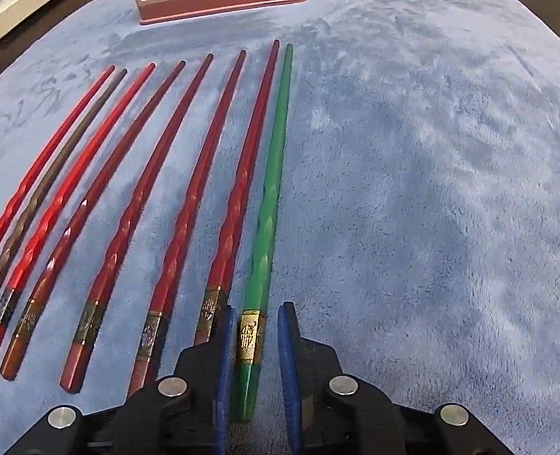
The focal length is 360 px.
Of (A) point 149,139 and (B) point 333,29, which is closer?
(A) point 149,139

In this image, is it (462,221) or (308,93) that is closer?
(462,221)

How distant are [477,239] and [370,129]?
3.12 inches

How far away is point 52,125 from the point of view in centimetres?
23.1

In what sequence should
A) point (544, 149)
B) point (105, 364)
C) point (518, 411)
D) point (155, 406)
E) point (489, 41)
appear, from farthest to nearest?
point (489, 41) → point (544, 149) → point (105, 364) → point (518, 411) → point (155, 406)

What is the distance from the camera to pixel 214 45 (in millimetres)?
263

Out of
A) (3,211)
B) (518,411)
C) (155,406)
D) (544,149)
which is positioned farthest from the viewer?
(3,211)

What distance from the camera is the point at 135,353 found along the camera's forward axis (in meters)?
0.124

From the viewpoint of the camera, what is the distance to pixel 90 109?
0.234 m

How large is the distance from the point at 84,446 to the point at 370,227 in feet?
0.412

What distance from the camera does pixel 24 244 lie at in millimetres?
164

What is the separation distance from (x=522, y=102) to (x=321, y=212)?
16.4cm

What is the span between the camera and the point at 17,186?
0.195 m

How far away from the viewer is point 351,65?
8.64 inches

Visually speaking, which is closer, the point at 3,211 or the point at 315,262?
the point at 315,262

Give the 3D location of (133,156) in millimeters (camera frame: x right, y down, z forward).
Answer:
(-83, -41, 192)

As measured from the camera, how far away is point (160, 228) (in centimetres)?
15.8

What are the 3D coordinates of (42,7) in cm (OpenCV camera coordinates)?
(-42.8, -40.8, 46.4)

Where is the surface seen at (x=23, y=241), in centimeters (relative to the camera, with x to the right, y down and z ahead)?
(-14.3, 0.8, 16.6)

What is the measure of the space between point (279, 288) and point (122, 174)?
0.368 ft

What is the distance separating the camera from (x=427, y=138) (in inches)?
6.76

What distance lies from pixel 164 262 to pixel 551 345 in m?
0.160

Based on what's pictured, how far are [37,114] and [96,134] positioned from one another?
0.108 metres
